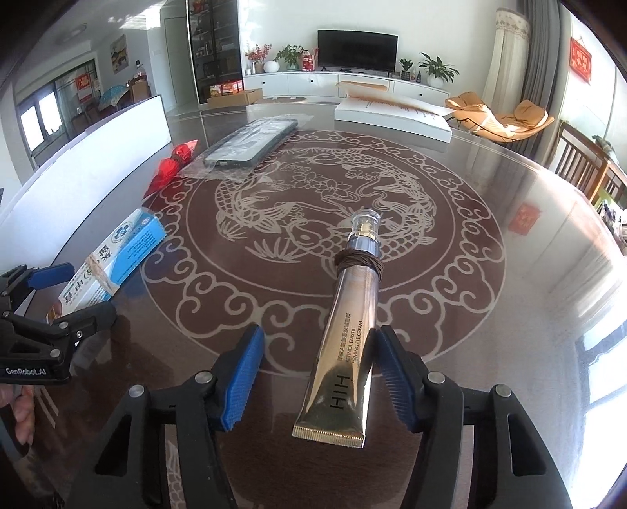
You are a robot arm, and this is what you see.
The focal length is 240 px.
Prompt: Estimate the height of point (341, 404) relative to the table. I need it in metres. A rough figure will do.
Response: Around 0.03m

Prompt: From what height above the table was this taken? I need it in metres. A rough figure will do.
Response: Around 0.12m

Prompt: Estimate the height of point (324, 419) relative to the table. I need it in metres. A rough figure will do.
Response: Around 0.03m

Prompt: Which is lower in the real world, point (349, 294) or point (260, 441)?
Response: Point (260, 441)

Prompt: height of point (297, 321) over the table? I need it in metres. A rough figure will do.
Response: Around 0.00m

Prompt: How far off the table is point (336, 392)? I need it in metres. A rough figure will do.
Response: Around 0.03m

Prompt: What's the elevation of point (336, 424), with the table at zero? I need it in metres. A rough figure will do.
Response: Around 0.03m

